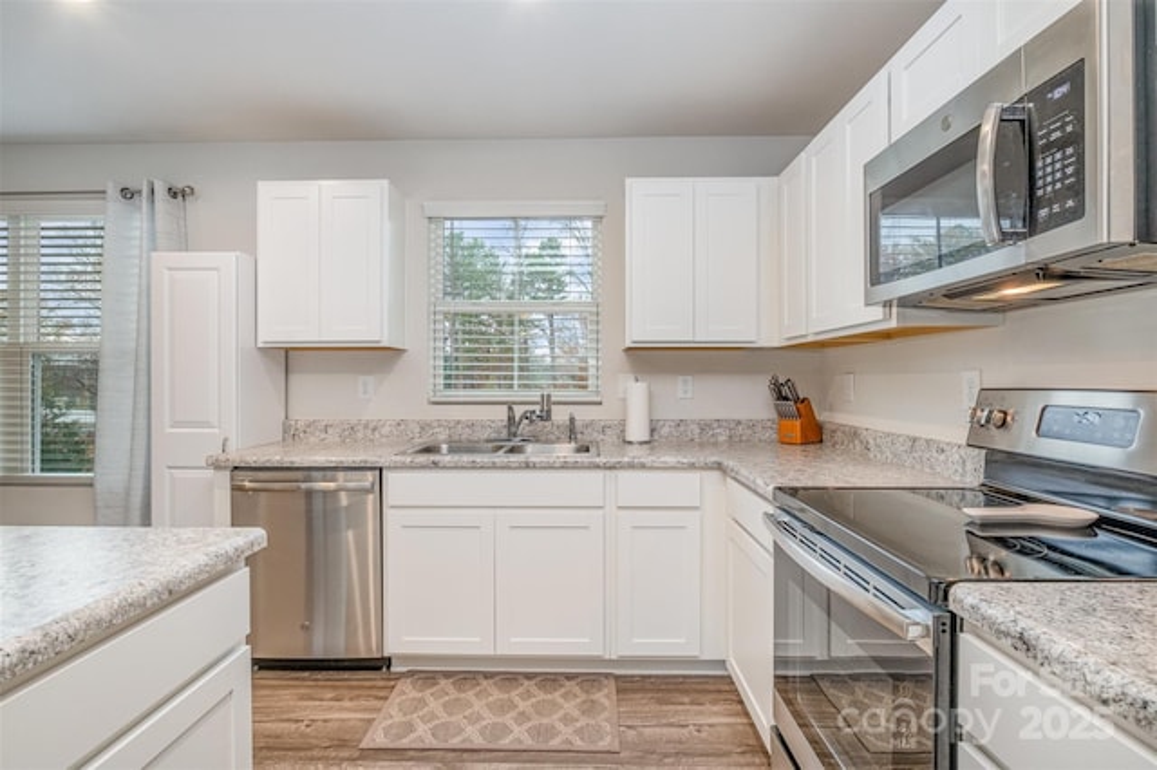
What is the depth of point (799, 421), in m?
2.835
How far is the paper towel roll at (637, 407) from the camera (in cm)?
294.0
